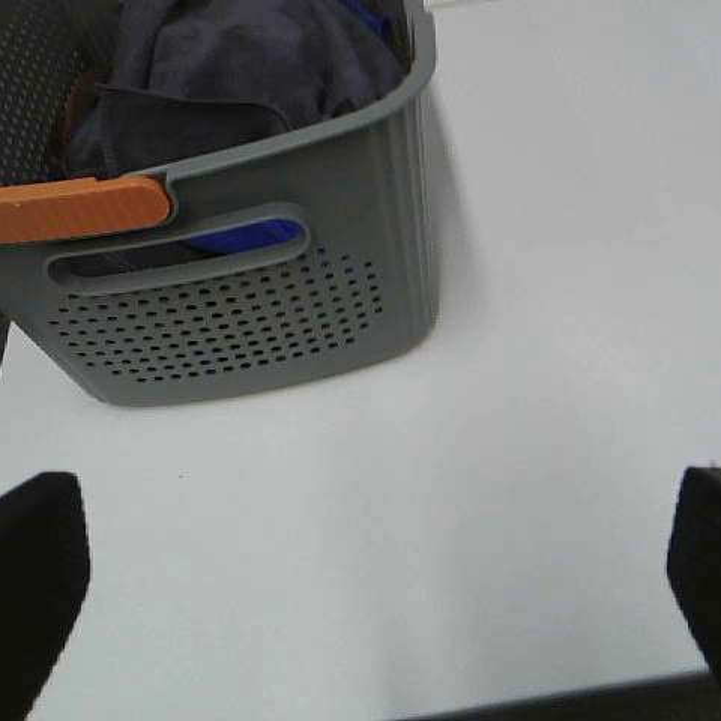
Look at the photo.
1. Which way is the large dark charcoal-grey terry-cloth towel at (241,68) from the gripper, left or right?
Left
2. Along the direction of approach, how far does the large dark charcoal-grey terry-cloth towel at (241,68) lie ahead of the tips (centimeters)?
41.9 centimeters
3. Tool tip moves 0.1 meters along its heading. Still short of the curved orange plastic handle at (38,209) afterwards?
Yes
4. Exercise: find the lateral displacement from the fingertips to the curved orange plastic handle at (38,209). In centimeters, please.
Left: 13.2 centimeters
